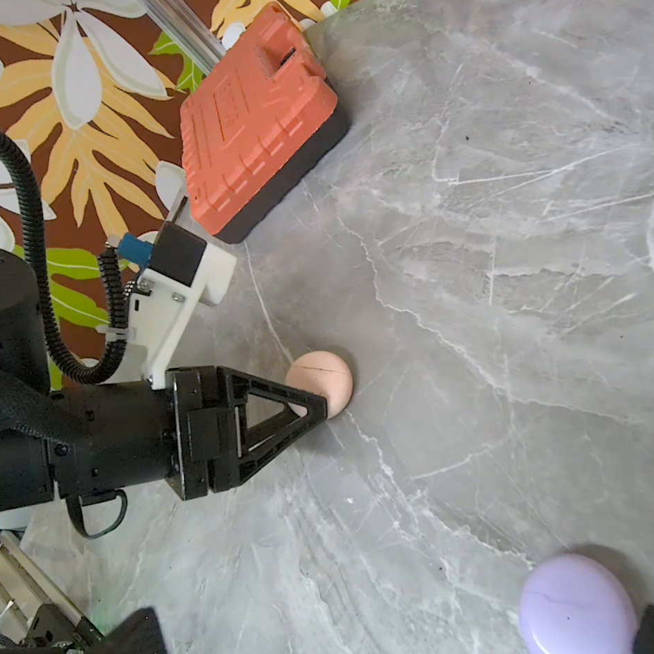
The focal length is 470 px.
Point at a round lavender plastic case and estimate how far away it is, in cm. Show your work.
Location: (577, 615)
Edges: (527, 647), (628, 596)
Apparent span = sqrt((628 - 527)^2 + (647 - 596)^2) = 113 px
Actual span ≈ 4.8 cm
Depth = focal length * actual span / apparent span = 470 * 4.8 / 113 = 20.0 cm
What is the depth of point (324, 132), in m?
0.472
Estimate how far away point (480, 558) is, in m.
0.254
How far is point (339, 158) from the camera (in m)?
0.479
